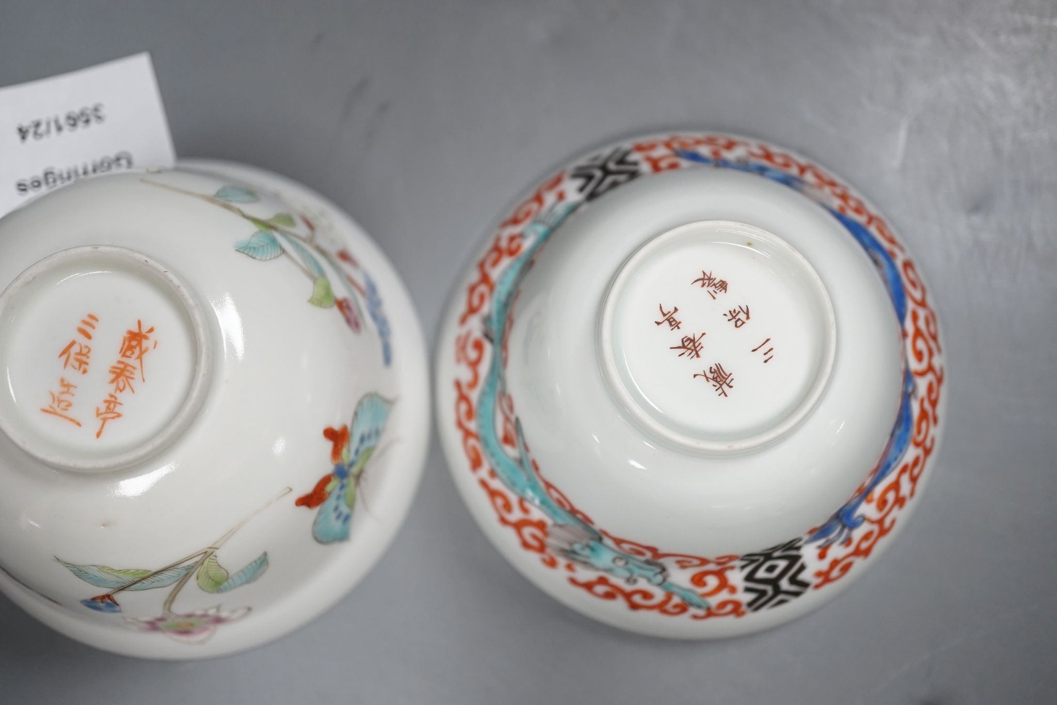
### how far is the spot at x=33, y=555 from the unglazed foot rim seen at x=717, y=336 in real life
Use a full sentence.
Measured point to point, the unglazed foot rim seen at x=717, y=336 and the spot at x=33, y=555 are 151 mm apart.

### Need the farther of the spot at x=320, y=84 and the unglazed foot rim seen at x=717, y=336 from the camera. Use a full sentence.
Of the spot at x=320, y=84 and the unglazed foot rim seen at x=717, y=336, the one sitting further away is the spot at x=320, y=84.

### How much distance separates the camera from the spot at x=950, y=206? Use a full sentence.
By my estimate, the spot at x=950, y=206 is 324 mm from the camera.

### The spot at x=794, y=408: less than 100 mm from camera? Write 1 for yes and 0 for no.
0

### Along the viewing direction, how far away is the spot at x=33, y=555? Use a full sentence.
The distance between the lens and the spot at x=33, y=555 is 232 mm.

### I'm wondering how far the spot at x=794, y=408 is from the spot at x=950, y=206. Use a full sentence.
The distance separating the spot at x=950, y=206 and the spot at x=794, y=408 is roughly 131 mm.

